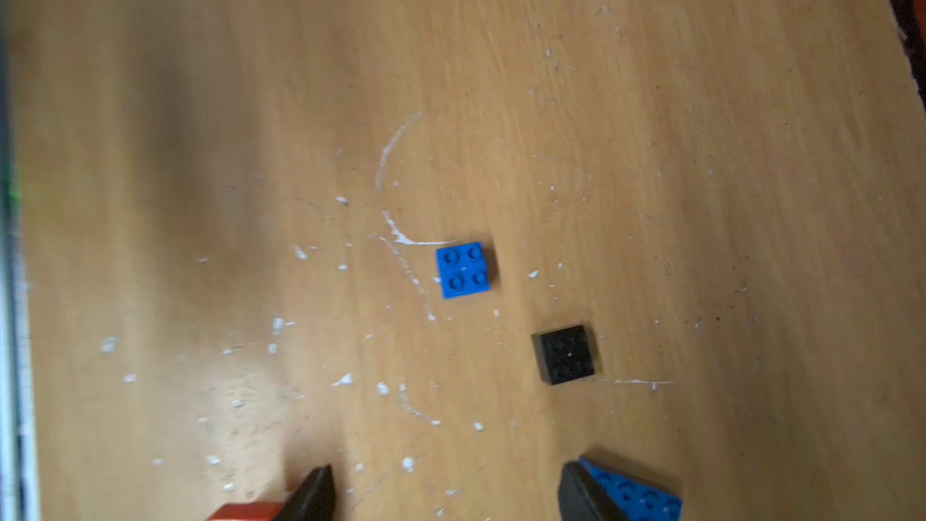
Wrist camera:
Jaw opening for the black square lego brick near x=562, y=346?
Approximately 35 millimetres
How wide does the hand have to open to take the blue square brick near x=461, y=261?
Approximately 32 millimetres
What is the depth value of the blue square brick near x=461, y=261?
Approximately 242 millimetres
